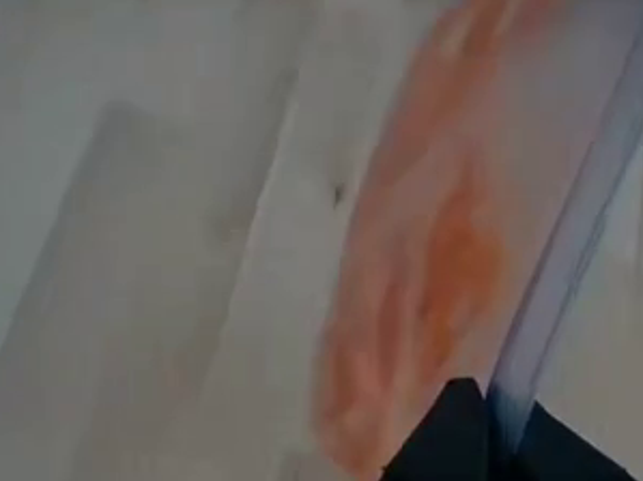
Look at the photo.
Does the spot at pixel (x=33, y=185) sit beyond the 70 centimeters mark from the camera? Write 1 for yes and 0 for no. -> 0
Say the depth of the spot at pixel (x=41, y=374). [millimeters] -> ~311 millimeters.
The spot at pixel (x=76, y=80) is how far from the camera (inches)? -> ~14.5 inches.
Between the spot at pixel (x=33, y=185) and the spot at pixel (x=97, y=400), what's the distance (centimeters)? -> ~10.6 centimeters.
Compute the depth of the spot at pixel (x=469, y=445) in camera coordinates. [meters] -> ~0.078 meters.
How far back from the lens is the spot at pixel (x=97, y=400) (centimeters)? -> ~31.1 centimeters.
